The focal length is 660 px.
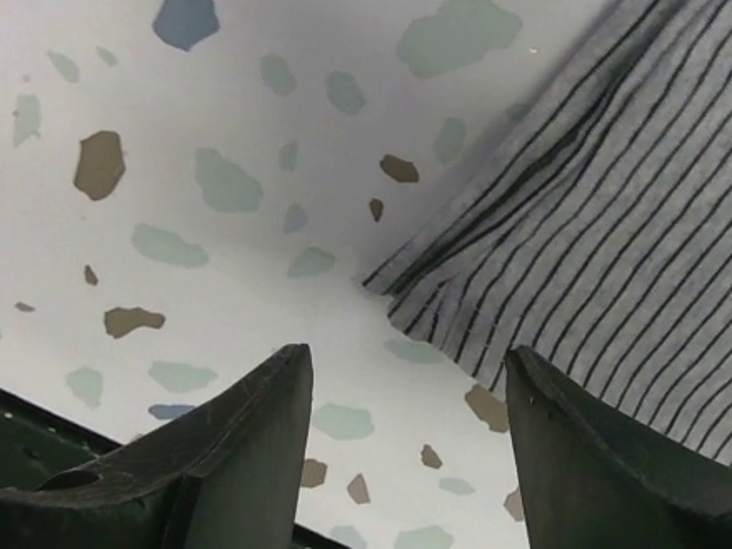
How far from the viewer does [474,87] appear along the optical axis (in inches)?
5.93

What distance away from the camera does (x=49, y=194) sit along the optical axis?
0.179 metres

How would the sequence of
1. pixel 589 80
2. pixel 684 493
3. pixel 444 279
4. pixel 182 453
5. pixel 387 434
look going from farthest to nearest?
pixel 387 434 > pixel 444 279 > pixel 589 80 > pixel 182 453 > pixel 684 493

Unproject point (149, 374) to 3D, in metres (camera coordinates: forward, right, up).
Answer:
(0.205, -0.066, -0.031)

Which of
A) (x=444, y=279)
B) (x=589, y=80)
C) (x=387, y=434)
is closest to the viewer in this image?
(x=589, y=80)

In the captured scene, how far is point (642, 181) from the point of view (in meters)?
0.154

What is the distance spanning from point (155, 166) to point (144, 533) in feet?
0.414

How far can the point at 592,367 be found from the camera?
0.180m

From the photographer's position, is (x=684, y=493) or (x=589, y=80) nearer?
(x=684, y=493)

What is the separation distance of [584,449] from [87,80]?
14.2 cm

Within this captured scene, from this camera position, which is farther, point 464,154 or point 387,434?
point 387,434

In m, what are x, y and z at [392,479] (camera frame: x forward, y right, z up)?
(0.213, 0.009, -0.067)

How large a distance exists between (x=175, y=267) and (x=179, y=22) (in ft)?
0.213

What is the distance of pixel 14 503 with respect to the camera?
0.044 metres

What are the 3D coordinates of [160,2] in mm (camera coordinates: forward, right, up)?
(151, -46, 61)

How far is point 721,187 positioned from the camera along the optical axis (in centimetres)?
15.3

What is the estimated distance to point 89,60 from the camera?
160 mm

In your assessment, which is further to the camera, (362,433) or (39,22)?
(362,433)

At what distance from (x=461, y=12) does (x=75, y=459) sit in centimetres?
18.6

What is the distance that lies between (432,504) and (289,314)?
8.4cm

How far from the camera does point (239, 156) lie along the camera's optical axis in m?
0.167

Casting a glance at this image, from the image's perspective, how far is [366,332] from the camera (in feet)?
0.614

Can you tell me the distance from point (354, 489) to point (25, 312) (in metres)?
0.115
